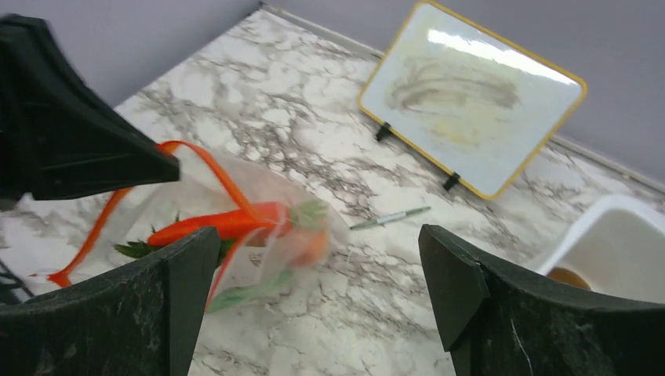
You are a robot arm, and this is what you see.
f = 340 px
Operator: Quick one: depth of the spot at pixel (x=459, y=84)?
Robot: 54.1 centimetres
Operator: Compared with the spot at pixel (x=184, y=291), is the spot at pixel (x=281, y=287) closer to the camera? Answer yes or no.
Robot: No
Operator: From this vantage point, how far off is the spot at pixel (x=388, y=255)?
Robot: 50.5 centimetres
